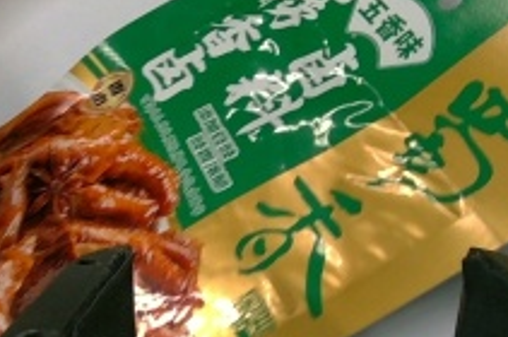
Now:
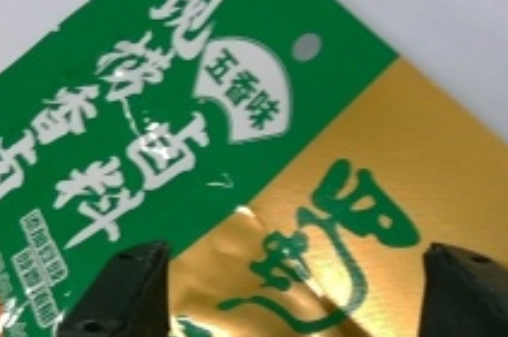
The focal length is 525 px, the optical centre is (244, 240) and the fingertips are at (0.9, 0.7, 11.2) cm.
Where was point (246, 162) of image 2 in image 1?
[392, 82]
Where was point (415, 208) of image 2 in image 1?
out of view
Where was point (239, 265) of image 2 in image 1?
[385, 155]
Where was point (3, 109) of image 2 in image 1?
[172, 28]
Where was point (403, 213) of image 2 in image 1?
out of view
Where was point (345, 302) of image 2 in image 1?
[473, 182]
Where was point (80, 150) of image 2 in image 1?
[246, 64]
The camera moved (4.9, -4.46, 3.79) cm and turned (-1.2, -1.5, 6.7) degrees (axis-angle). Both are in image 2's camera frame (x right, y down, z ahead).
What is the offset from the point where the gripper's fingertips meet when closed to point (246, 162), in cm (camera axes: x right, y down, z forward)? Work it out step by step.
Same point in image 1: (392, 82)
Lens distortion: small
Corrected for the turn = (392, 82) rotated by (1.2, 1.5, -6.7) degrees = (388, 51)
Shift in x = 388 - 246 = 142 px
Pixels from centre = 388 - 244 = 144 px
Depth = (focal length * move right - pixels from centre * move ahead) / shift = (525 * 4.9 - 144 * 3.79) / 142 = (2572.5 - 545.76) / 142 = 2026.74 / 142 = 14.3 cm
Right of the camera = (x - centre x) * depth / focal length = (246 - 244) * 14.3 / 525 = 0.1 cm
Down from the camera = (y - centre y) * depth / focal length = (162 - 240) * 14.3 / 525 = -2.1 cm
From the fingertips = (right, down, depth) - fingertips = (0.1, -2.1, 14.3) - (0.9, 0.7, 11.2) = (-0.8, -2.8, 3.1) cm
Between the fingers? no
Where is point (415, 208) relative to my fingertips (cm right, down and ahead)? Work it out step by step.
Same point in image 1: out of view, so can't triangulate
Estimated depth ≈ 12.2 cm
Right of the camera = (x - centre x) * depth / focal length = (415 - 244) * 12.2 / 525 = 4.0 cm
Down from the camera = (y - centre y) * depth / focal length = (208 - 240) * 12.2 / 525 = -0.7 cm
From the fingertips = (right, down, depth) - fingertips = (4.0, -0.7, 12.2) - (0.9, 0.7, 11.2) = (3.1, -1.4, 1.0) cm
Between the fingers? maybe
